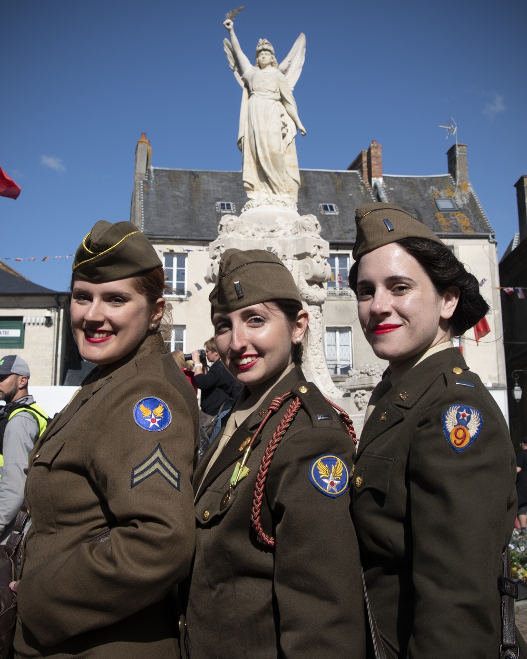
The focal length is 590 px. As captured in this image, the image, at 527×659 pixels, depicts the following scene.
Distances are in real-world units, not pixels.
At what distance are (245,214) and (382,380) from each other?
5.75m

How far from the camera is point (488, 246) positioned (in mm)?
26406

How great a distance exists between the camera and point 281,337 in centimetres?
220

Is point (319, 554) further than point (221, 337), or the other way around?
point (221, 337)

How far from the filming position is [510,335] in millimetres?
28828

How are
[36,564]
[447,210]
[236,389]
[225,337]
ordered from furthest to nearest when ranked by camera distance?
1. [447,210]
2. [236,389]
3. [225,337]
4. [36,564]

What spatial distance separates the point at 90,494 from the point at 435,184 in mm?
30144

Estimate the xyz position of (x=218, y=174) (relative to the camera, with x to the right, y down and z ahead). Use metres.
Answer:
(-2.23, -7.74, 29.64)

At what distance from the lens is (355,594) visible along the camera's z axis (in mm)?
1648

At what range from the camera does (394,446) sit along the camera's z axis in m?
1.73

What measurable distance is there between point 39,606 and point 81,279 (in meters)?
1.09

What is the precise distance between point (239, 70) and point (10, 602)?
7.71 metres

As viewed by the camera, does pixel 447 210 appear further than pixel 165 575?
Yes

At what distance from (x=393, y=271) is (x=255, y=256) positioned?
596 millimetres

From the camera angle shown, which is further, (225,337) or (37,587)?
(225,337)

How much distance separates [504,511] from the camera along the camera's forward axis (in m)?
1.55

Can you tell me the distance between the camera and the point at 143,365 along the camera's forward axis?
81.7 inches

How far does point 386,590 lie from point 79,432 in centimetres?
103

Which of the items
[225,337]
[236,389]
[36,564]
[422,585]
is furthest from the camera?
[236,389]

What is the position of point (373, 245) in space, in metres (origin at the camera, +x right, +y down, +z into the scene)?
(0.37, -0.28, 2.01)

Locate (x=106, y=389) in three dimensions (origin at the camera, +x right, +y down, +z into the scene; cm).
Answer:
(-53, 20, 201)

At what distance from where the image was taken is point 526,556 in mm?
5453

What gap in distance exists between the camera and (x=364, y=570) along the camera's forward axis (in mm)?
1757
